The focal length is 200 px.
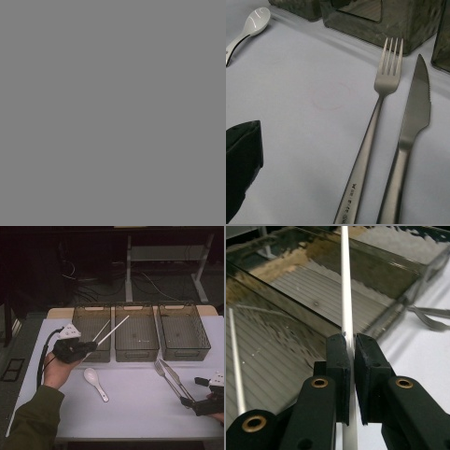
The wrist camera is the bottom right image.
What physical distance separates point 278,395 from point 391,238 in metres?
0.410

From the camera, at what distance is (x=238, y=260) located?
327 mm

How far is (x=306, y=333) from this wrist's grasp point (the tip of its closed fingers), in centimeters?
11.5

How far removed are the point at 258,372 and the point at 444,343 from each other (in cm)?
26.1

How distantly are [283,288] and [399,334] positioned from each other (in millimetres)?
220

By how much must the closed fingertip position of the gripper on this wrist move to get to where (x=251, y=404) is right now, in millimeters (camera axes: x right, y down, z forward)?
(-102, 67, 108)

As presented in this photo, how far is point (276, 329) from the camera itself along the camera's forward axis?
26.6 centimetres

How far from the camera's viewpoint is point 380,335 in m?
0.267

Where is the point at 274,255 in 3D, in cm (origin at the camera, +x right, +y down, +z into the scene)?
(-12.0, -15.5, 37.5)

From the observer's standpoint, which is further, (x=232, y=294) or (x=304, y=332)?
(x=232, y=294)

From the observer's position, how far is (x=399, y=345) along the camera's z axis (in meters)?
0.293

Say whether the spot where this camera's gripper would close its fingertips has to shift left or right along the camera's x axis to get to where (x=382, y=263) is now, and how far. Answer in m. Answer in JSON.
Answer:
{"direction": "right", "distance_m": 0.065}

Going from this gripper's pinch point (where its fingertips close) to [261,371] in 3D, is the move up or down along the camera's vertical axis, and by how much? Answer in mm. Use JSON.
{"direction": "down", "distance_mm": 34}

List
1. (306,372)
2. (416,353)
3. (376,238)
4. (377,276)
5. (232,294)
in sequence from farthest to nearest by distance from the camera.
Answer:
(376,238), (377,276), (232,294), (416,353), (306,372)

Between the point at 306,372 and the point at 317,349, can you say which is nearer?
the point at 317,349

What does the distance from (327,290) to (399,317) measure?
140 mm

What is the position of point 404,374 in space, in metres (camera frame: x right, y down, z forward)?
(0.085, 0.047, 0.262)

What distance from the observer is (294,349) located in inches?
10.39

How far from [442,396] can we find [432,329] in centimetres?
11.1

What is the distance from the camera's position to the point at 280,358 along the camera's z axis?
0.265m

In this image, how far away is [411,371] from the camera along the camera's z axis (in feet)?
0.872

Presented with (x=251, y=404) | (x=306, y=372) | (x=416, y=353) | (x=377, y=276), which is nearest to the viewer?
(x=251, y=404)

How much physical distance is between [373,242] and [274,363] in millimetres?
388

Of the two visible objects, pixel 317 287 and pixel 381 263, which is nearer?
pixel 381 263

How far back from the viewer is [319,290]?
0.370 meters

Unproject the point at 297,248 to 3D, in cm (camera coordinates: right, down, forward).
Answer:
(-8.2, -17.9, 40.3)

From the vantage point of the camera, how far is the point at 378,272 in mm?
341
